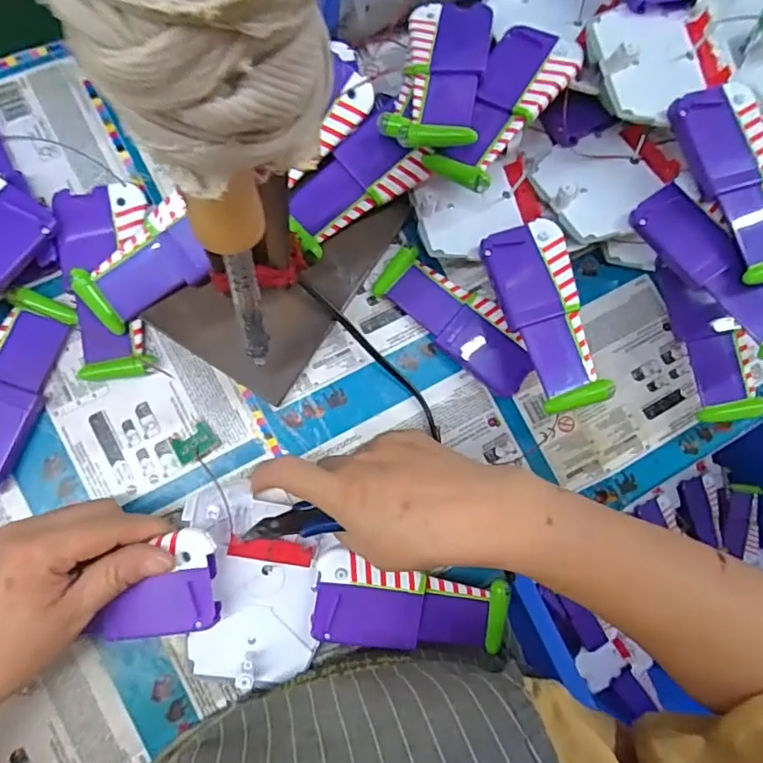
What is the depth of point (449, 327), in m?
0.35
